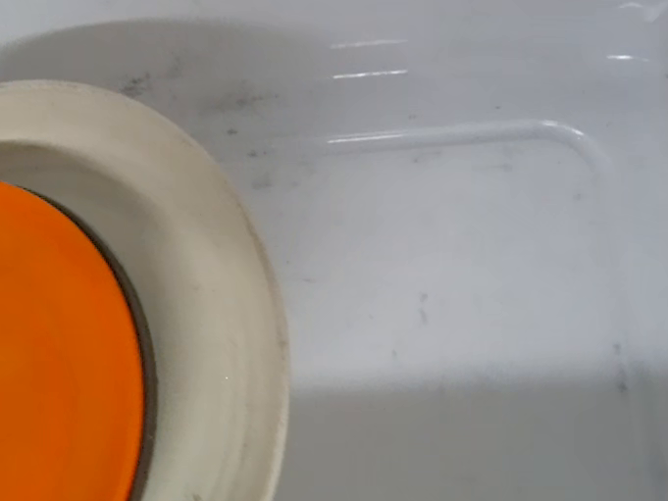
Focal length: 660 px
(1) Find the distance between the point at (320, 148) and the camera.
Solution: 30.9cm
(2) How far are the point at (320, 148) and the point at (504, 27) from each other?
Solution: 8.6cm
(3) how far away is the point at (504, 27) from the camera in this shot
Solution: 30.1cm
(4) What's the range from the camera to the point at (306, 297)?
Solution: 29.0cm
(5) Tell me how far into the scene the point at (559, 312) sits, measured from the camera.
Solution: 29.6cm
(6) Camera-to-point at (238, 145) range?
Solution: 30.6cm
